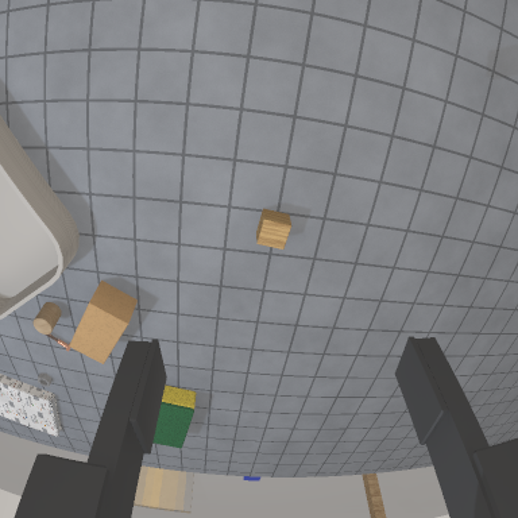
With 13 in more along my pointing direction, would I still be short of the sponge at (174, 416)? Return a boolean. False
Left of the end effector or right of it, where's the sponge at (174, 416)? To grasp the sponge at (174, 416), the jaws have to slide left.
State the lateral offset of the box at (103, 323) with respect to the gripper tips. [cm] Measured sideways from the fingers, the position of the box at (103, 323) is 15.7 cm left.
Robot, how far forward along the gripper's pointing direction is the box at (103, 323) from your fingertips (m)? For the fingertips to be even with the box at (103, 323), the arm must advance 0.182 m.
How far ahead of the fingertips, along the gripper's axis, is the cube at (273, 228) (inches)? For the fingertips to be even with the cube at (273, 228), the arm must advance 7.8 in.
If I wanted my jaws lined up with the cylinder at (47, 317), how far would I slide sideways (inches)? Relative to the jaws, the side-to-side position of the cylinder at (47, 317) is 9.3 in left.
